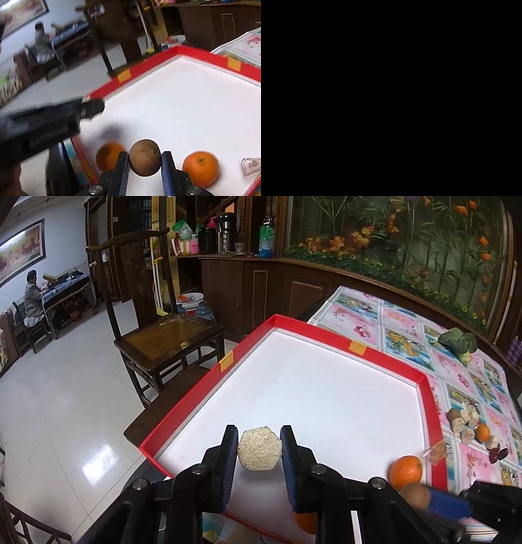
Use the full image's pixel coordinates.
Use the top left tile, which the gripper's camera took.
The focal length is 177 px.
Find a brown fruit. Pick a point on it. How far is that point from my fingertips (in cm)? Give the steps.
Where the fingertips would meet: pixel (145, 161), depth ≈ 12.9 cm
Brown fruit: pixel (144, 158), depth ≈ 10.7 cm
Ahead = object depth − fingertip depth = 10.7 − 12.9 = -2.2 cm
Right of the fingertips ≈ 0.0 cm
Down from the fingertips ≈ -0.9 cm
Distance = √(ahead² + right² + down²) = √((-2.2)² + 0.0² + (-0.9)²) = 2.4 cm
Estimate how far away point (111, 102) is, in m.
0.289
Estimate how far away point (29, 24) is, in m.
3.531
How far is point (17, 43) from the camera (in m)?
3.526
